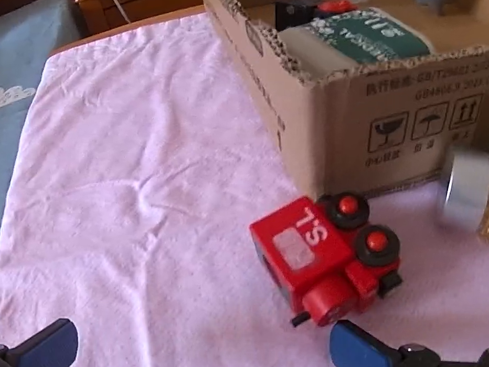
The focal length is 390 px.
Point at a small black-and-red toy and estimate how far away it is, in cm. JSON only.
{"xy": [329, 260], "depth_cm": 14.0}
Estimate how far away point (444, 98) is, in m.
0.140
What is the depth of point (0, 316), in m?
0.184
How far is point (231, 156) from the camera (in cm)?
21.9
